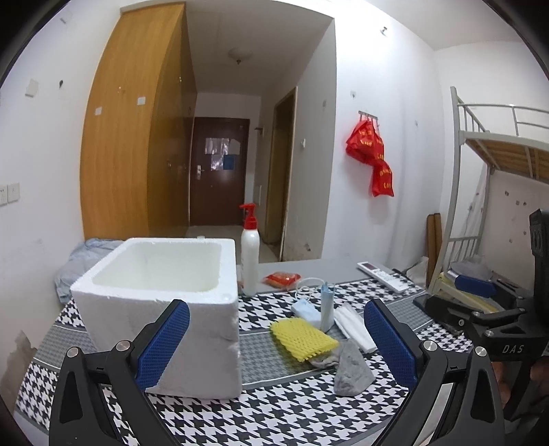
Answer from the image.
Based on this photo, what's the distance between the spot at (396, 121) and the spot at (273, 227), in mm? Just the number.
2123
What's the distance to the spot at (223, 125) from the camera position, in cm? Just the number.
337
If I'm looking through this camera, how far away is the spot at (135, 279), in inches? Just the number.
11
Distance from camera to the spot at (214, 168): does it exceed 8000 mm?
no
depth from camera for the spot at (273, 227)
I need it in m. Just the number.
3.03
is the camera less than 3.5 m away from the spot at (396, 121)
yes
